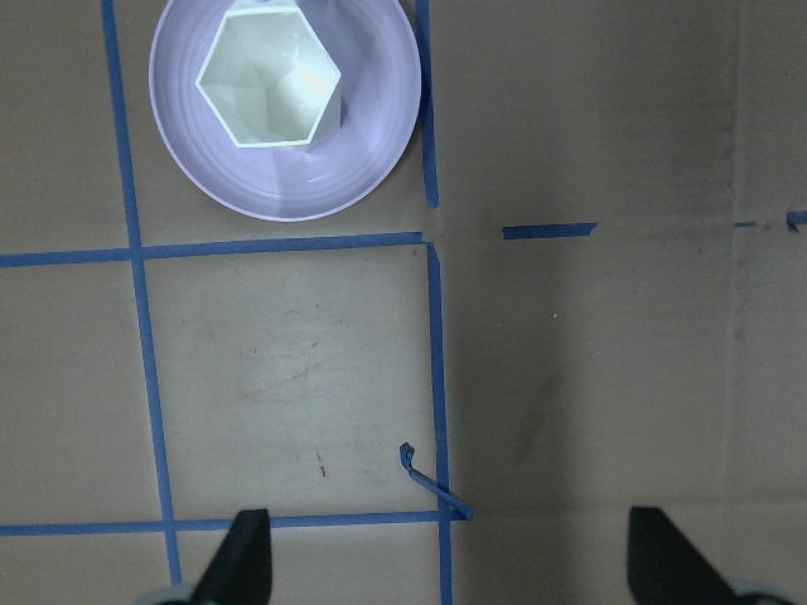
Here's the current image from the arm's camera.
| the cup seen at (267,71) lateral offset from jaws | left: 0.11 meters |
| the cup seen at (267,71) forward separation from the jaw tips along the approach axis | 0.28 meters |
| fingers-to-cup seen at (267,71) vertical offset, tool frame | up: 0.20 meters |
